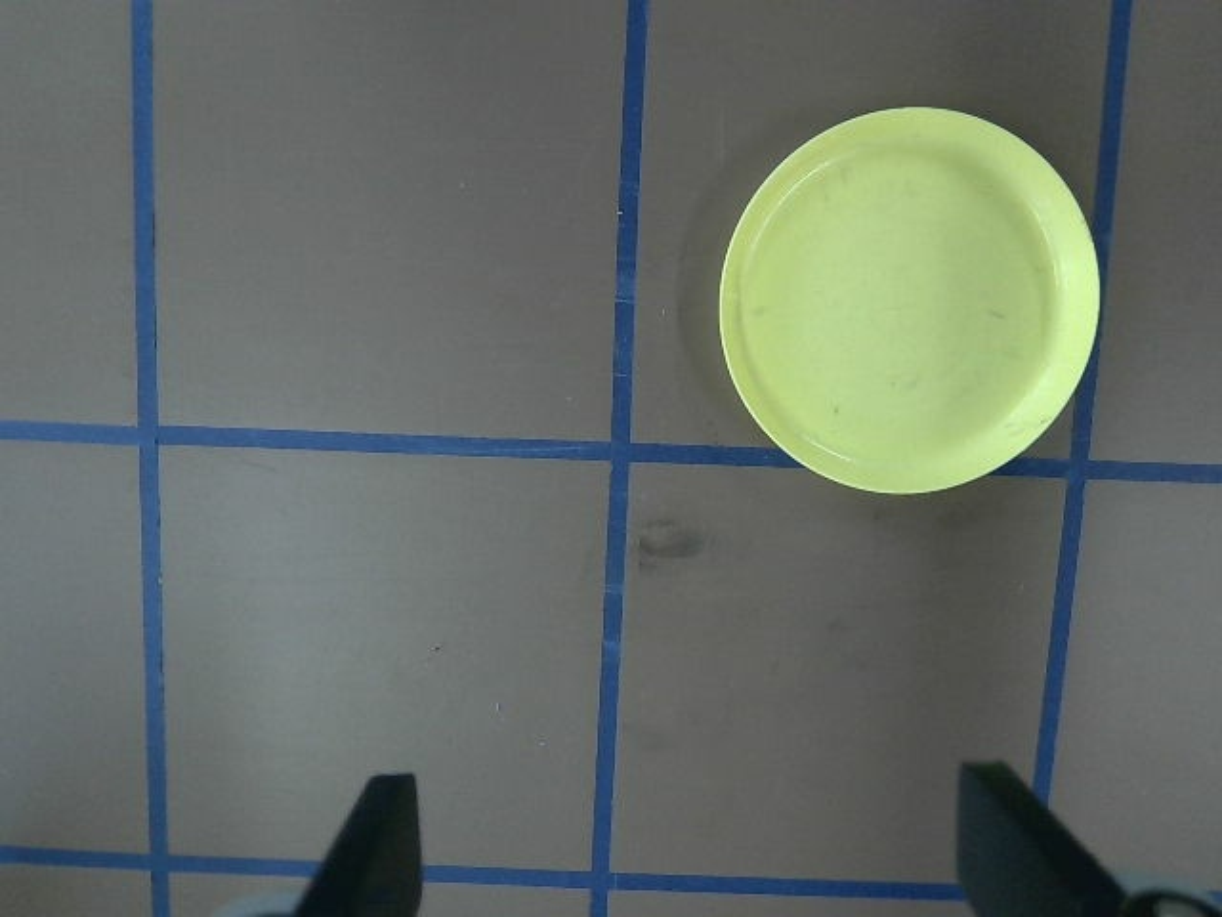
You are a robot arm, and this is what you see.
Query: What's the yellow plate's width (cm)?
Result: Around 18.4 centimetres, I'd say.
